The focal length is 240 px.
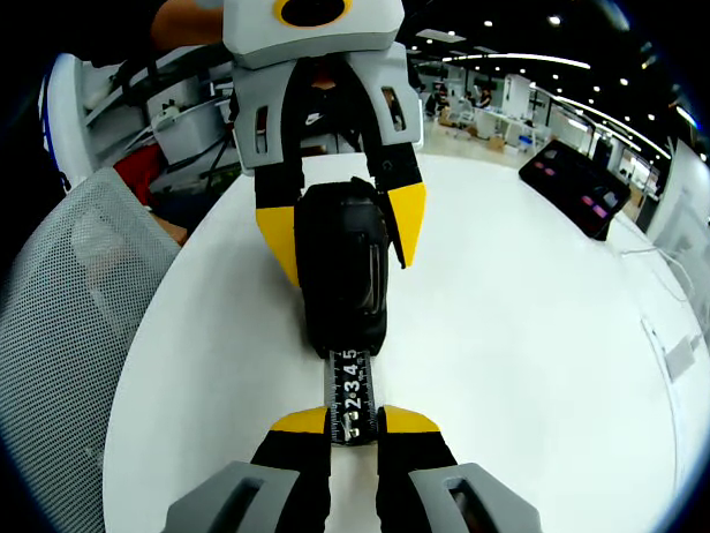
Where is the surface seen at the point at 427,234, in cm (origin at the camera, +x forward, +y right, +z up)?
(23.5, 7.2, 3.2)

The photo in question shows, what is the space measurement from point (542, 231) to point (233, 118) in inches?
13.90

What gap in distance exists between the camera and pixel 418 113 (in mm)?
107

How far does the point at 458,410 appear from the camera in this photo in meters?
0.113

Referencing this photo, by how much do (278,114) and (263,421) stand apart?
16.8cm

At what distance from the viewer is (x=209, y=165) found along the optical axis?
34.28 inches

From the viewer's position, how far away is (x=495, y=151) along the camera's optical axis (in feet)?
9.886

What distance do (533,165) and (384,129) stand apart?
1.579 ft

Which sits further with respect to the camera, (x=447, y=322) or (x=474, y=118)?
(x=474, y=118)

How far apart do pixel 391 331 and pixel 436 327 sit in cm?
3.2

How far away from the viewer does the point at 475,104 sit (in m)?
3.397

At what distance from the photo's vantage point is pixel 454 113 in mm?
3413

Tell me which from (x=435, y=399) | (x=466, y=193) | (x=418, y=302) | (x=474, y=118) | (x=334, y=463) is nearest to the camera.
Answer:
(x=334, y=463)

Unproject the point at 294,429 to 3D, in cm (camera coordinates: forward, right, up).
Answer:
(7.3, -2.3, -6.0)

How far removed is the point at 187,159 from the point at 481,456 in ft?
4.612

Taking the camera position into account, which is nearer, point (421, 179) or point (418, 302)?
point (421, 179)

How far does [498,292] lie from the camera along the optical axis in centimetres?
17.8

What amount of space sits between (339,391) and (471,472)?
8.3cm

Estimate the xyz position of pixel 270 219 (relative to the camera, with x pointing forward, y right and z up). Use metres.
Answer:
(0.123, -0.045, 0.025)

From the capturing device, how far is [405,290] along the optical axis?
183 millimetres

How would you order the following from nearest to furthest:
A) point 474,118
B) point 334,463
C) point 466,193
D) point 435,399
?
point 334,463, point 435,399, point 466,193, point 474,118

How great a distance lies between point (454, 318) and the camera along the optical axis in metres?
0.161

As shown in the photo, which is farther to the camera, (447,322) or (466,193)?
(466,193)
